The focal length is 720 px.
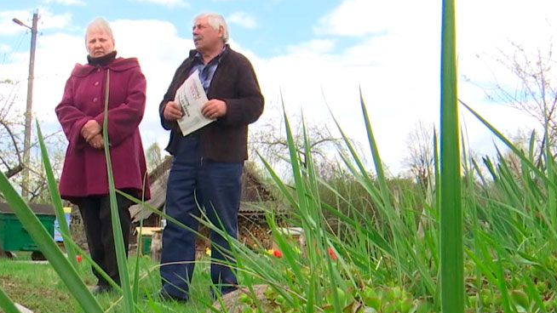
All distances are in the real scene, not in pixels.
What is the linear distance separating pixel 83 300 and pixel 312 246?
80 centimetres

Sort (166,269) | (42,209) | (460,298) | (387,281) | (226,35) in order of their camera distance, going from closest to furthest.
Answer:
1. (460,298)
2. (387,281)
3. (166,269)
4. (226,35)
5. (42,209)

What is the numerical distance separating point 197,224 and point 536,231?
6.66 m

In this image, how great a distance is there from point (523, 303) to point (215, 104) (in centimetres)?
329

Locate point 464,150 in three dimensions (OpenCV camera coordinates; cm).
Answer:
(38, -1, 151)

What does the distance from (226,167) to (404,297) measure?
11.5 feet

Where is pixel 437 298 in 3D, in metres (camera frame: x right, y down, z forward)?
(0.23, 0.21, 1.08)

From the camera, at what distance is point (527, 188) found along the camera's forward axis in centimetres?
171

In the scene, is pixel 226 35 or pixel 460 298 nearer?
pixel 460 298

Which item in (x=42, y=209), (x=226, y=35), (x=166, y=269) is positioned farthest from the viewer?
(x=42, y=209)

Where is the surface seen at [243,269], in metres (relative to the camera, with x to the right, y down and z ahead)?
(-0.07, 0.23, 1.43)

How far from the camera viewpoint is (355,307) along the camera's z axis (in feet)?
3.73

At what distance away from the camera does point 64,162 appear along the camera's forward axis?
533cm

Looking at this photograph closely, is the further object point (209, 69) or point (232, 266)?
point (209, 69)

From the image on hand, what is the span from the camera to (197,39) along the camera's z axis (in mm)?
4737

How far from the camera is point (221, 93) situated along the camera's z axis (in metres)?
4.62

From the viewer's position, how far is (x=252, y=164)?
15.8 meters

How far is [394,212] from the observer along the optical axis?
145cm

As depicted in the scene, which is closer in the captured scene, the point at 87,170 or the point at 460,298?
the point at 460,298

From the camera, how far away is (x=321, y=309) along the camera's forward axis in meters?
1.10

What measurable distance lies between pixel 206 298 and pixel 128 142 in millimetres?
3646

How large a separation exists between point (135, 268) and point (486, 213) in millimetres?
901

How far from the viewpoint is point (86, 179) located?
5071mm
